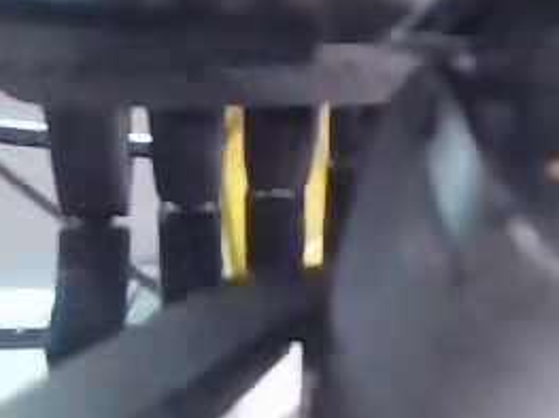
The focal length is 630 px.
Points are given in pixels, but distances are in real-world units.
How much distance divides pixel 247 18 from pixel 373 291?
27 mm

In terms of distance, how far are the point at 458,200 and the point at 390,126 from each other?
1.3cm

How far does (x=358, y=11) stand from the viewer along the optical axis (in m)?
0.052

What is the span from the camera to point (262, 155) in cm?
12.6

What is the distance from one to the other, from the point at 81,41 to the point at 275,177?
0.078 meters

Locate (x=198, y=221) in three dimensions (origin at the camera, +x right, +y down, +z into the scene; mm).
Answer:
(-17, 3, 131)

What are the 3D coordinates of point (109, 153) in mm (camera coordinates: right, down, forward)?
(-30, -10, 110)

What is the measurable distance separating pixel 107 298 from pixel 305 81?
0.063 metres

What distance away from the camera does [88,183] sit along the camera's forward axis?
4.42 inches

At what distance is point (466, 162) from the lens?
0.167ft

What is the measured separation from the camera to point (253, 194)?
0.446ft

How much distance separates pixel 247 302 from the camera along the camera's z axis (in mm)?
96

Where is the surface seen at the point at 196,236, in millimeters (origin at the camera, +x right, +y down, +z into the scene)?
(-17, 6, 131)

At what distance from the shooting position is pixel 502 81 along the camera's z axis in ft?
0.177

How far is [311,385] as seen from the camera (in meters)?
0.081

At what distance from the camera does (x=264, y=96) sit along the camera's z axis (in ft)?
0.244

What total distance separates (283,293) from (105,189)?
0.131 feet
